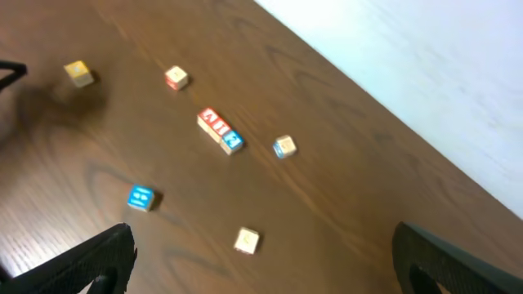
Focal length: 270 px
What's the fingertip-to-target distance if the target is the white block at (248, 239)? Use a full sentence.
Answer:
Right now, the white block at (248, 239) is 35.4 centimetres from the gripper tips.
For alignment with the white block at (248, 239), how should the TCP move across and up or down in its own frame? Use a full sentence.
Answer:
The in-plane displacement from the gripper axis to the white block at (248, 239) amounts to 2.0 centimetres to the left and 24.5 centimetres down.
